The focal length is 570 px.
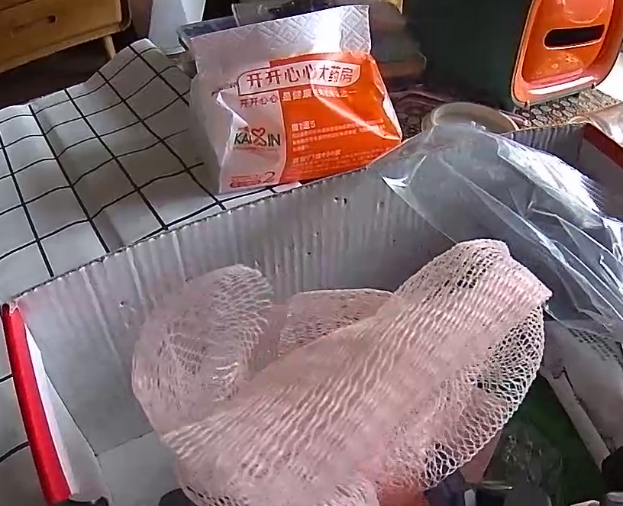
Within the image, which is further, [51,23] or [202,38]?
[51,23]

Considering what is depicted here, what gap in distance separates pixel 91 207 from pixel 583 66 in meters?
0.434

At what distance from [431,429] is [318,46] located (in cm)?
28.8

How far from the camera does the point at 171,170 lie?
0.374 metres

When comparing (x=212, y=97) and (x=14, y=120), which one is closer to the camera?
(x=212, y=97)

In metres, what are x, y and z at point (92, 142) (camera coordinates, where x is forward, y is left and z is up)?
(0.409, 0.166, 0.087)

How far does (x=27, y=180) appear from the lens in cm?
38.0

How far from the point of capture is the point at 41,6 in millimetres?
1254

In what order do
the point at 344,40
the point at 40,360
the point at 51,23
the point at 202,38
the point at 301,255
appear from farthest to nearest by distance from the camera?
1. the point at 51,23
2. the point at 344,40
3. the point at 202,38
4. the point at 301,255
5. the point at 40,360

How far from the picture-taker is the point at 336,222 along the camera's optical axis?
0.223 m

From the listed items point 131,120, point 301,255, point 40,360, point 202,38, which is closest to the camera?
point 40,360

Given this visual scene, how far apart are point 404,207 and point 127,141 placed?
25.5 cm

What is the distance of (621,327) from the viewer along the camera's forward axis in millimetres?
157

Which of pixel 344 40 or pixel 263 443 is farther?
pixel 344 40

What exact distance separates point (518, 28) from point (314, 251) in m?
0.281

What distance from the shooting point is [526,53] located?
408 mm

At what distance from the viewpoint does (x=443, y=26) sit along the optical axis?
1.464 feet

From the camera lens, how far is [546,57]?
16.78 inches

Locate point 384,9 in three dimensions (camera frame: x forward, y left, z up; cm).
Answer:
(45.3, -5.8, 20.9)

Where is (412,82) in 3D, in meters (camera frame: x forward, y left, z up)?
(0.476, -0.085, 0.149)

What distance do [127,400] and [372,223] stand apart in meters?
0.123

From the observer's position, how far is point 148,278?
7.55 inches

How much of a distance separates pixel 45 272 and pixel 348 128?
0.665 feet
